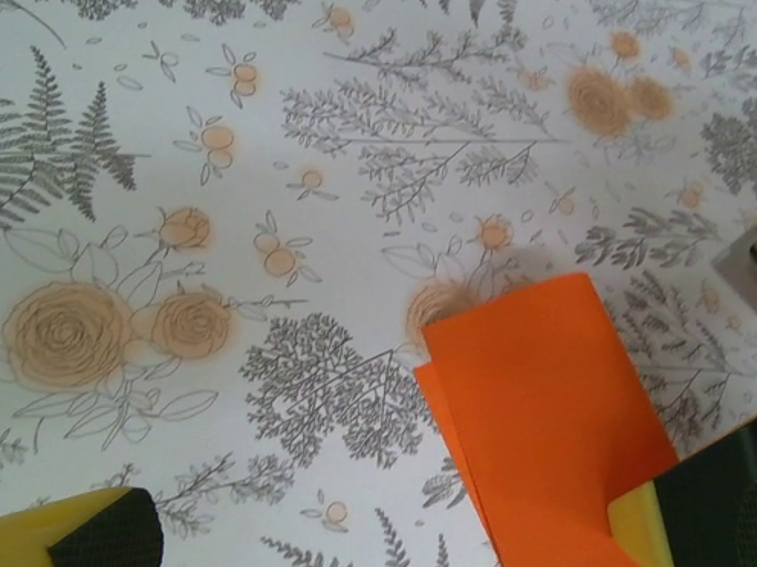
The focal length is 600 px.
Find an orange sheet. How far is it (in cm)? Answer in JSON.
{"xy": [542, 407], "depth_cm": 25.4}
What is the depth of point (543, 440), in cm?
25.1
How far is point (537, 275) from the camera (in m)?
0.29
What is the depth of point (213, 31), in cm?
27.0
